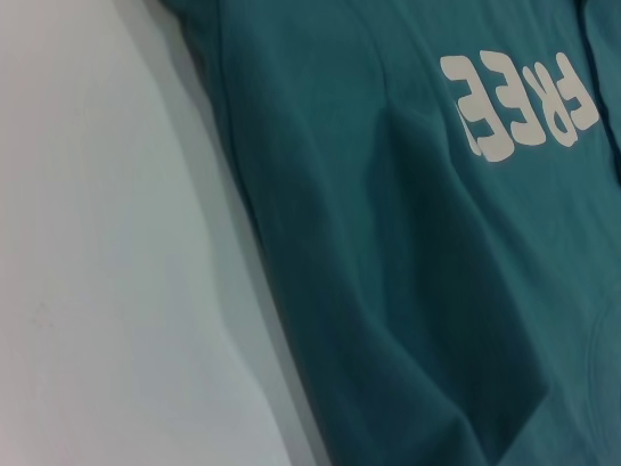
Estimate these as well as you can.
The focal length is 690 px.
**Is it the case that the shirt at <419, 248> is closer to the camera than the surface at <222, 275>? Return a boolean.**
False

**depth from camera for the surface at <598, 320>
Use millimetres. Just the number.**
325

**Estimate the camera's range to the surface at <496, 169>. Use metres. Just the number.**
0.315

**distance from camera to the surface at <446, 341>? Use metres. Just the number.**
0.226

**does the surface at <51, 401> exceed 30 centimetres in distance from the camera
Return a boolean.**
False

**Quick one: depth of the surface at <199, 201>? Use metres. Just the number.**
0.199

